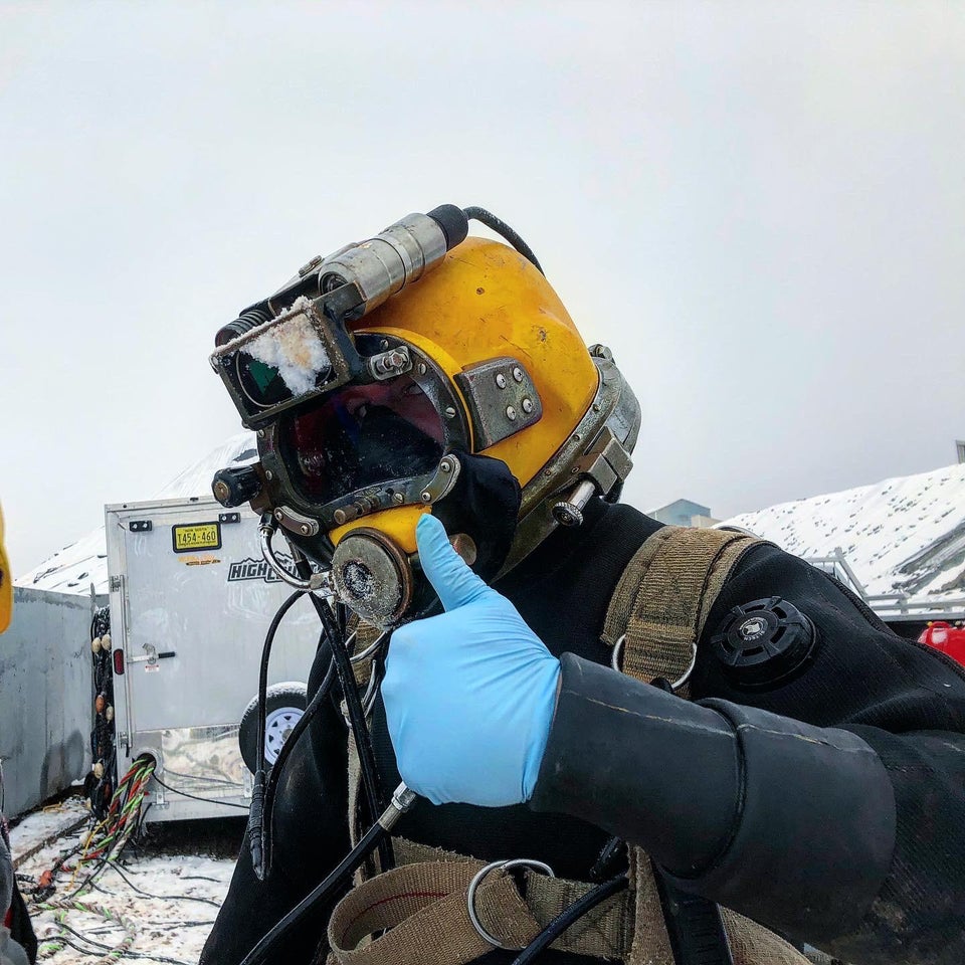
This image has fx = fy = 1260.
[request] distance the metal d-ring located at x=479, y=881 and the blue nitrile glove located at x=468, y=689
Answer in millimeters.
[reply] Approximately 181 millimetres.
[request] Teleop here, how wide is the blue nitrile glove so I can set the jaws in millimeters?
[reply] Approximately 104 millimetres.
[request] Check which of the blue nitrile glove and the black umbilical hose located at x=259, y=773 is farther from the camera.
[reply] The black umbilical hose.
